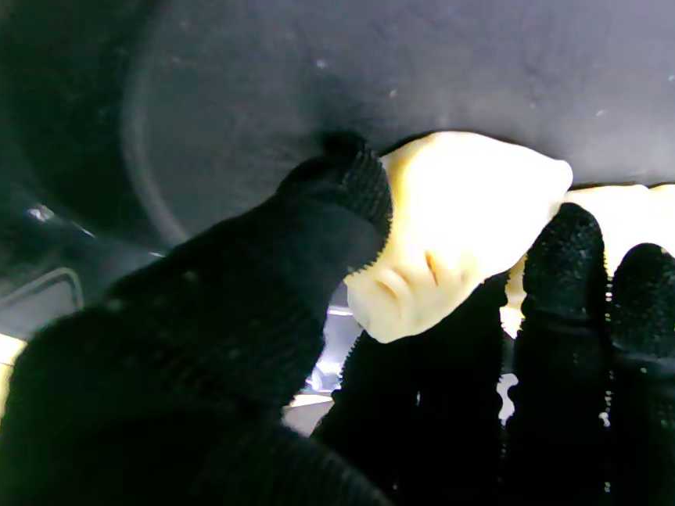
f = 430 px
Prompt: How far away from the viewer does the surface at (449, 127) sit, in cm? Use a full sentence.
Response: From where the picture was taken, the surface at (449, 127) is about 9.2 centimetres away.

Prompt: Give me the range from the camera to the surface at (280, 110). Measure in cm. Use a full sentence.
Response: Along the camera's viewing axis, the surface at (280, 110) is 8.5 centimetres out.

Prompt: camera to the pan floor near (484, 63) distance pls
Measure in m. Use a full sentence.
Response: Measured from the camera, the pan floor near (484, 63) is 0.076 metres away.

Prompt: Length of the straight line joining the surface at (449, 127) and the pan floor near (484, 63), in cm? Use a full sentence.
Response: The pan floor near (484, 63) lies at a distance from the surface at (449, 127) of about 1.7 centimetres.

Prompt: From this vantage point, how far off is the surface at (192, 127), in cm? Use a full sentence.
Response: Looking through the camera, the surface at (192, 127) is about 8.8 centimetres away.

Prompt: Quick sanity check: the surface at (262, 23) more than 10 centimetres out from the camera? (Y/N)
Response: N

